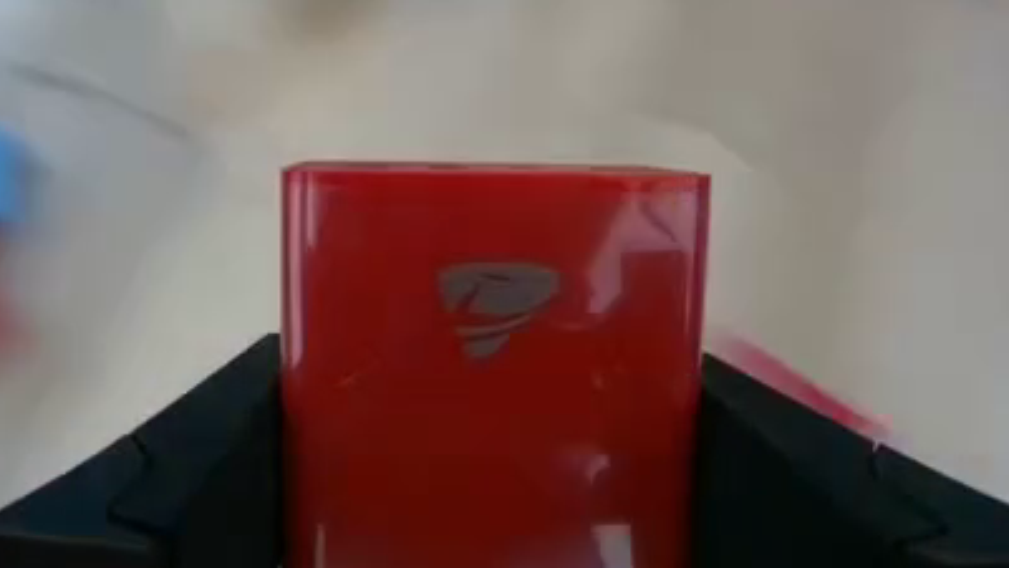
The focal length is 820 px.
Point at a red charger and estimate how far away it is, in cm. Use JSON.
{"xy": [493, 284], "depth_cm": 8.4}
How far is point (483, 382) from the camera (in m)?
0.085
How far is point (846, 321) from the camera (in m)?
0.302
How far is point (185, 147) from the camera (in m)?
0.381
